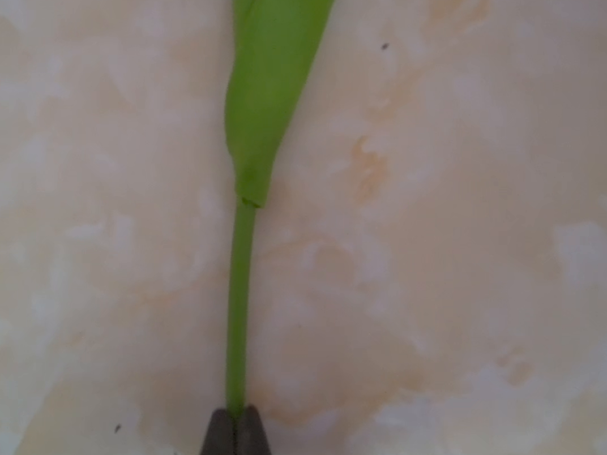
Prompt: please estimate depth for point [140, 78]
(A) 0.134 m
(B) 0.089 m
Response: (B) 0.089 m

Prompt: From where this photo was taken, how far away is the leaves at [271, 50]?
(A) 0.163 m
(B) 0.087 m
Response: (B) 0.087 m

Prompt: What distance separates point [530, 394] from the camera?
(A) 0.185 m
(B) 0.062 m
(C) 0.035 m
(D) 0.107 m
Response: (D) 0.107 m

